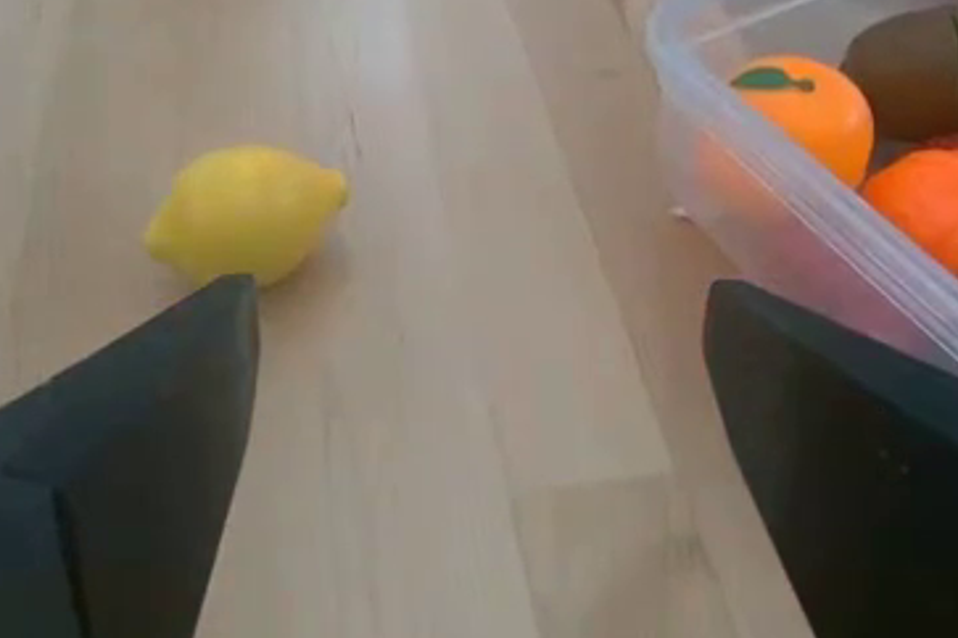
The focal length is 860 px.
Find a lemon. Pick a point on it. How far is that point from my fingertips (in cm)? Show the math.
Where the fingertips would meet: pixel (485, 339), depth ≈ 10.9 cm
Lemon: pixel (254, 201), depth ≈ 24.9 cm
Ahead = object depth − fingertip depth = 24.9 − 10.9 = 14.0 cm
Right of the fingertips ≈ -5.3 cm
Down from the fingertips ≈ -1.6 cm
Straight-line distance = √(ahead² + right² + down²) = √(14.0² + (-5.3)² + (-1.6)²) = 15.1 cm
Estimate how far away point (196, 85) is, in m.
0.338
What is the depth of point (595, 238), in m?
0.291
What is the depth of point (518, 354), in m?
0.260
